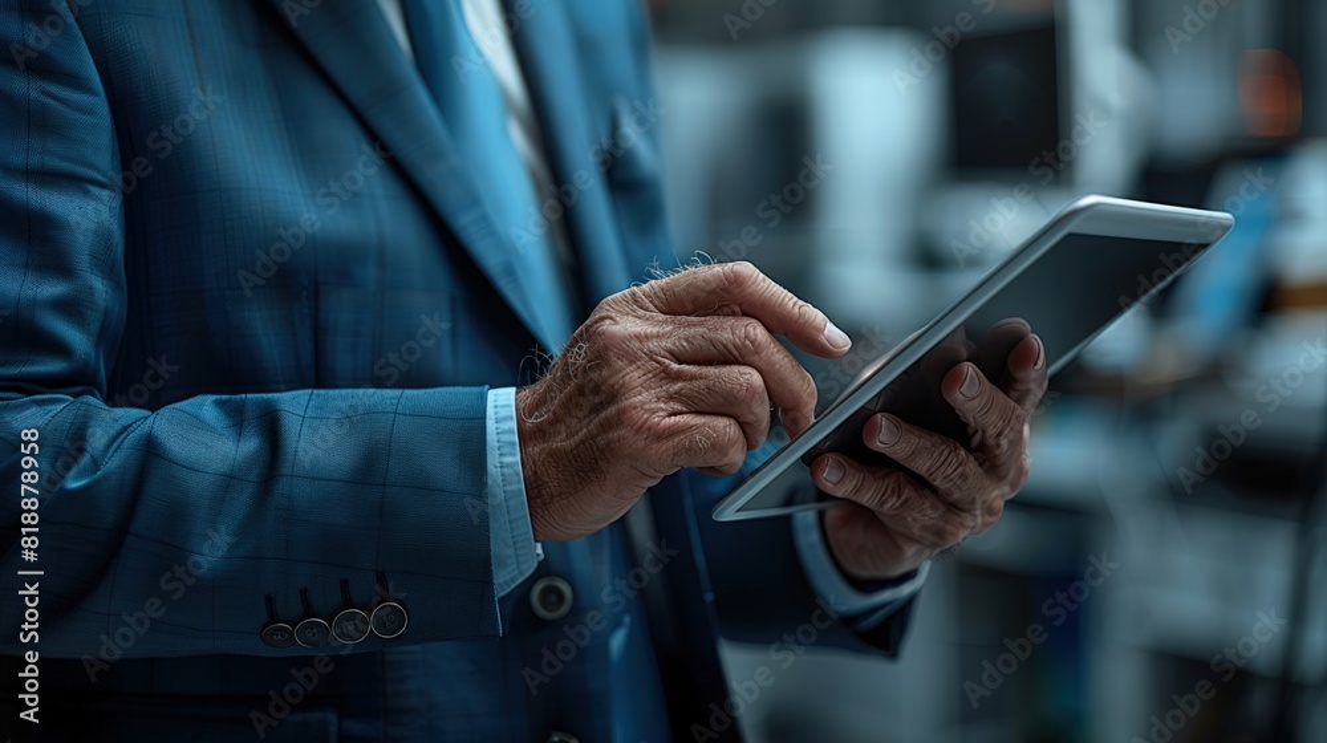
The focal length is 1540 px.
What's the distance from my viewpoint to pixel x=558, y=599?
~759 mm.
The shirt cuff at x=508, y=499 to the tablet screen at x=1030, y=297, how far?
~235 mm.
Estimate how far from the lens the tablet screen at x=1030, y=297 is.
~643 mm.
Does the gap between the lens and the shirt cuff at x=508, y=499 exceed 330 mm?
Yep.
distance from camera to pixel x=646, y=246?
~907 mm.
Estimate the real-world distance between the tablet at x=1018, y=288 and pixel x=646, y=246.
~325 mm.
